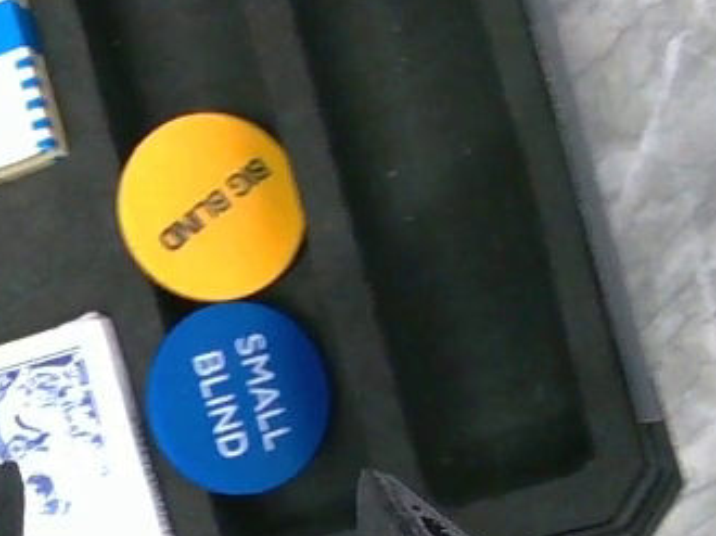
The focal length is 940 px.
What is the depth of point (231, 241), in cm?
23.6
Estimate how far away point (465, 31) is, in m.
0.237
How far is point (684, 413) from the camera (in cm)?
26.0
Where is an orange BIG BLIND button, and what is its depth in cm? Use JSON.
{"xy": [211, 211], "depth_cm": 23.5}
